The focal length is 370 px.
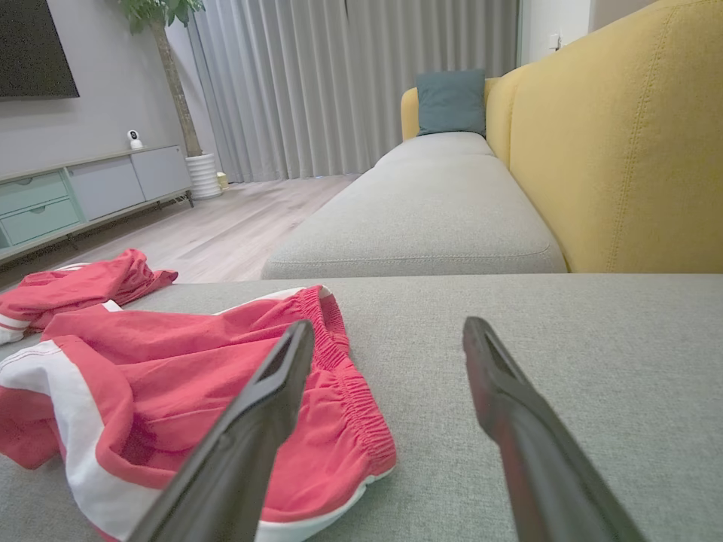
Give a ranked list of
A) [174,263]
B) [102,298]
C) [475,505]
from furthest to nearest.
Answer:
[174,263] > [102,298] > [475,505]

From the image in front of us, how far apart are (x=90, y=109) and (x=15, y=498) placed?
10.750 feet

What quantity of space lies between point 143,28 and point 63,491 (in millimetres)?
3916

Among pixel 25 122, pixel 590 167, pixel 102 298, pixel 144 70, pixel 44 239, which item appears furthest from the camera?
pixel 144 70

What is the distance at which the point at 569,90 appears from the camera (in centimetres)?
67.1

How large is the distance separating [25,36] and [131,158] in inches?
32.24

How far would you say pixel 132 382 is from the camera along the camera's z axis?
0.23m

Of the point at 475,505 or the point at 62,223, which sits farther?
the point at 62,223

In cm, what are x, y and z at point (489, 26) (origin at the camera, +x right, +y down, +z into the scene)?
(108.1, -205.3, 318.0)

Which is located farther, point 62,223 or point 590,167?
point 62,223

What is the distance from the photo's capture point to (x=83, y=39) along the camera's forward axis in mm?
2701

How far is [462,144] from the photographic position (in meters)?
1.89

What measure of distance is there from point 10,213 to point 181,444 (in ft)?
7.81

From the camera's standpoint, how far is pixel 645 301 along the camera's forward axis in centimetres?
32.6

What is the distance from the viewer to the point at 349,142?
379.3 centimetres

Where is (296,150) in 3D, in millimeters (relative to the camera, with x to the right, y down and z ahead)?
(-659, -1220, 3938)

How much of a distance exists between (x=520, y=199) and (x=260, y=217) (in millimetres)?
1981

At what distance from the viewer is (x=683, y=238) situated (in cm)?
46.1

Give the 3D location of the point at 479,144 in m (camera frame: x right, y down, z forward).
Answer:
(0.600, -0.639, 1.904)

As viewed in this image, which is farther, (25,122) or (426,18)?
(426,18)

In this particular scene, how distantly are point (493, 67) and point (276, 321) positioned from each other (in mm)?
3689

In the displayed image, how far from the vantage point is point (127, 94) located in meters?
3.05

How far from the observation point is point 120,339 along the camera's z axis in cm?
26.5
